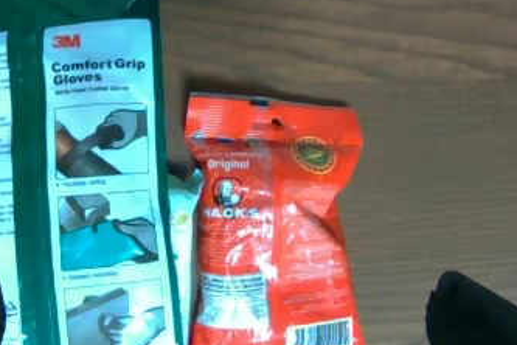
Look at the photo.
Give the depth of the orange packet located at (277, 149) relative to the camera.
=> 306 millimeters.
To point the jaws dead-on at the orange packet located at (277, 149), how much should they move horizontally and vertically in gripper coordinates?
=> Right by 38 millimeters, down by 78 millimeters.
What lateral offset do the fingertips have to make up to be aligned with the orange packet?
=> Right by 38 millimeters.
